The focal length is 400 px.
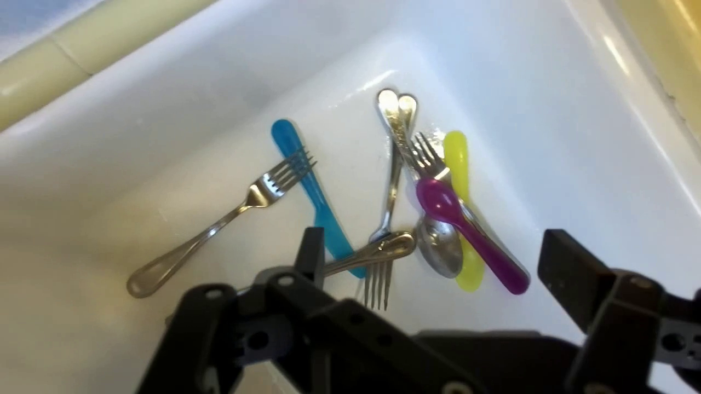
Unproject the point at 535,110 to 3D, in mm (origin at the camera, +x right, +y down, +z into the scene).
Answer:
(153, -74, 337)

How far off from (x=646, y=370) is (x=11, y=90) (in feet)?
0.977

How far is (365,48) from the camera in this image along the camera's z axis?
0.392 metres

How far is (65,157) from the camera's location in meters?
0.278

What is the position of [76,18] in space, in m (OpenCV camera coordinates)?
(-0.148, -0.096, 0.215)

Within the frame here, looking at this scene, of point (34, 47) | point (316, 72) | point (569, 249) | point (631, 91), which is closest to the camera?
point (569, 249)

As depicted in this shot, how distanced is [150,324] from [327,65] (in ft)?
0.976

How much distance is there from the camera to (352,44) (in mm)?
375

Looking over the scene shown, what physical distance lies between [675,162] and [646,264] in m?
0.106

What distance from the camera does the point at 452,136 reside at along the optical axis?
40.6 centimetres

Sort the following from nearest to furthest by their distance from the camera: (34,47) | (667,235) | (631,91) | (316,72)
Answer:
(34,47) → (631,91) → (667,235) → (316,72)

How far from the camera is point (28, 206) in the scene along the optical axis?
295 millimetres

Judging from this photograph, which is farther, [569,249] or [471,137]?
[471,137]

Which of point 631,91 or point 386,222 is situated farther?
point 386,222

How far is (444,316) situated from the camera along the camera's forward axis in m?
0.407

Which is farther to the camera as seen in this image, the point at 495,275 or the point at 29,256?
the point at 495,275

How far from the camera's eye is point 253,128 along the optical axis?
39.1cm

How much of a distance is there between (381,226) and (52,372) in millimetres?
290

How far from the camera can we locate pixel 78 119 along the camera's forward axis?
248 mm

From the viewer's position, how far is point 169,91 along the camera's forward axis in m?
0.276

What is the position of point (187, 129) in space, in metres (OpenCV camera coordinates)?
(-0.142, -0.059, 0.346)

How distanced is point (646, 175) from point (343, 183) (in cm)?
24.6

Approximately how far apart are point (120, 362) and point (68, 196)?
6.09 inches
